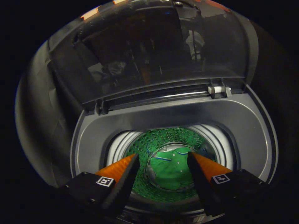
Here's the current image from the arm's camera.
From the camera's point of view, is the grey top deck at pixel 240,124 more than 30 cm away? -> no
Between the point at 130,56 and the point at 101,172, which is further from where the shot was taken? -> the point at 130,56
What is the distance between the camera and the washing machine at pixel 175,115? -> 17.1 cm
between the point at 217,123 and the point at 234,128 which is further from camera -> the point at 217,123
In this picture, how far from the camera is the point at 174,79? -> 14.8 cm
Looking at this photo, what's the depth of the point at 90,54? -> 12.3 cm
